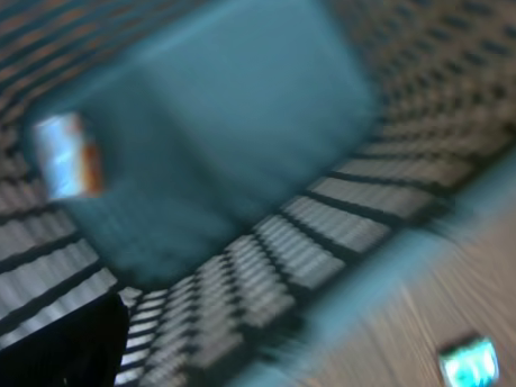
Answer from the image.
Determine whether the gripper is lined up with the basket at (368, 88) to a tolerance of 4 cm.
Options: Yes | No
No
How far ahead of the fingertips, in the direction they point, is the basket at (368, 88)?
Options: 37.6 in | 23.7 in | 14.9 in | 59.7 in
14.9 in
